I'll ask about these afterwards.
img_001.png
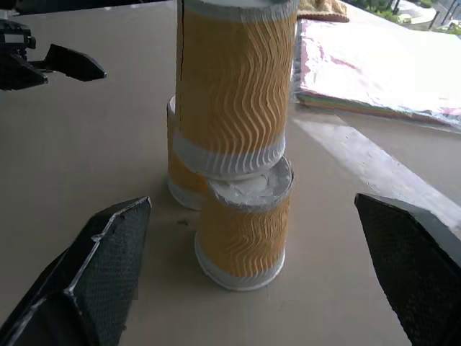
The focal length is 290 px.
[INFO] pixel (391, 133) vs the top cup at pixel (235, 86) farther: pixel (391, 133)
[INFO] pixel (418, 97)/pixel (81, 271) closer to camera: pixel (81, 271)
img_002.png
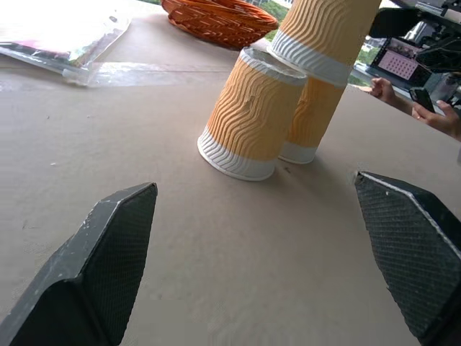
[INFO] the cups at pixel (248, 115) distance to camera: 21 cm
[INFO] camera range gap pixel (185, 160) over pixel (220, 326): 9 cm
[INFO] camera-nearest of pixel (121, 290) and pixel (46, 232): pixel (121, 290)
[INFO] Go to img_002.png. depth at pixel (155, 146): 22 cm
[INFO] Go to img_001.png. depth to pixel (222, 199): 15 cm
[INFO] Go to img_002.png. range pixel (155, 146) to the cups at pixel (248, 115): 7 cm
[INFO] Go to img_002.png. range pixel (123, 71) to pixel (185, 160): 16 cm
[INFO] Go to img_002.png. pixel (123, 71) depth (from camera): 31 cm
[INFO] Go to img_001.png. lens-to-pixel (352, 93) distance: 34 cm
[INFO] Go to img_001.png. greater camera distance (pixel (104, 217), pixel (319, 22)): pixel (319, 22)
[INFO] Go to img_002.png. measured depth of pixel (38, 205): 14 cm
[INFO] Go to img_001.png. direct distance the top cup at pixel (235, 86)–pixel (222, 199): 6 cm
